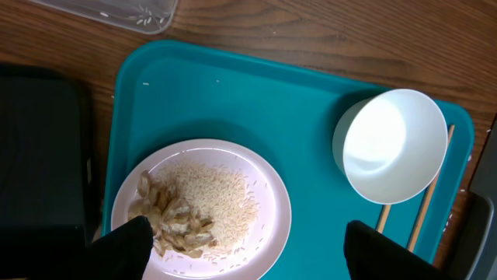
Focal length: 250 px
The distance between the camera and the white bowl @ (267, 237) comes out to 295 millimetres.
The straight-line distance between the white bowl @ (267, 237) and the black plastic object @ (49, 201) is 233 millimetres.
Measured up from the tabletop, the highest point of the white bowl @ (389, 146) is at 49 millimetres.
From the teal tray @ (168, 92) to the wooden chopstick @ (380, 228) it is 303 millimetres.
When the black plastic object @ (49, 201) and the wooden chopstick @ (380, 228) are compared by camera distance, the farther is the wooden chopstick.
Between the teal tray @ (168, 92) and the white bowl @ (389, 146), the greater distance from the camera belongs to the white bowl.
